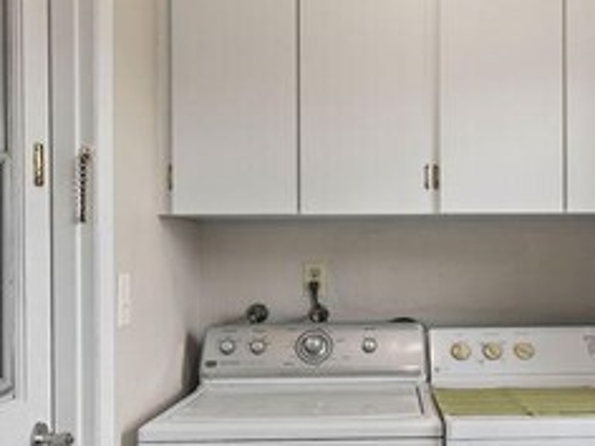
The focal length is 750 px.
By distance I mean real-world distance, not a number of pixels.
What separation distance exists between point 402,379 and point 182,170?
84cm

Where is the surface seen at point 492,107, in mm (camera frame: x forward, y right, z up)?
(1957, 527, 307)

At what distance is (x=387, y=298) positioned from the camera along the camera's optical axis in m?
2.38

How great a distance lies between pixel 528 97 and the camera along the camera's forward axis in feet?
6.40

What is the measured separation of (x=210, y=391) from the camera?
6.97 feet

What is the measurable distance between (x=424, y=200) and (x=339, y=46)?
0.46 metres

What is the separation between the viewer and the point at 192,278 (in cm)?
235

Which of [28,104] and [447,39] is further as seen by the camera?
[447,39]

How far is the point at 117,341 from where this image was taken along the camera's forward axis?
167 centimetres

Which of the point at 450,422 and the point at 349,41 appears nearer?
the point at 450,422

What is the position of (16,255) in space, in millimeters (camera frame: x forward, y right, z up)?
(1470, -510, -66)

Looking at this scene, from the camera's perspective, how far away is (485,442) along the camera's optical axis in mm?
1597

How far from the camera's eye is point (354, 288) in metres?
2.39

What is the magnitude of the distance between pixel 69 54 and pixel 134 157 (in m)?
0.32

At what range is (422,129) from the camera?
6.51ft

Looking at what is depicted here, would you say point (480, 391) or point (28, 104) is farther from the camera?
point (480, 391)

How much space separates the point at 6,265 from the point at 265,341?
895mm

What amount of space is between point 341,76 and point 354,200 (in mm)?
327

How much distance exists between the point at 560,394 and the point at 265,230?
1.04 meters

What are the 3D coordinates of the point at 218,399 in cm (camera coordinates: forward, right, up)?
(203, -20, -48)

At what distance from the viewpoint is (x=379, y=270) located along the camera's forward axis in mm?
2396
